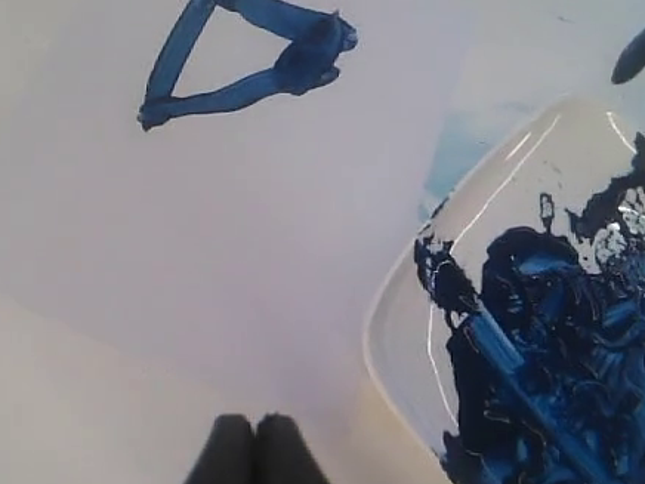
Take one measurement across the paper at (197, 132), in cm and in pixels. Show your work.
Actual size ≈ 20.9 cm
Endpoints: (44, 74), (417, 215)
Size in pixels = √((417 − 44)² + (215 − 74)²) = 399 px
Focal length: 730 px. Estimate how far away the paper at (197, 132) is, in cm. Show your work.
Distance = focal length × actual size ÷ size in pixels = 730 × 20.9 ÷ 399 = 38.2 cm
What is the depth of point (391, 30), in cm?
43.9
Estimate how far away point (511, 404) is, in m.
0.36
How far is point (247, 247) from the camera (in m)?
0.36
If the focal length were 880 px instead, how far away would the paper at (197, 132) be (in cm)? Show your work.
Distance = focal length × actual size ÷ size in pixels = 880 × 20.9 ÷ 399 = 46.1 cm
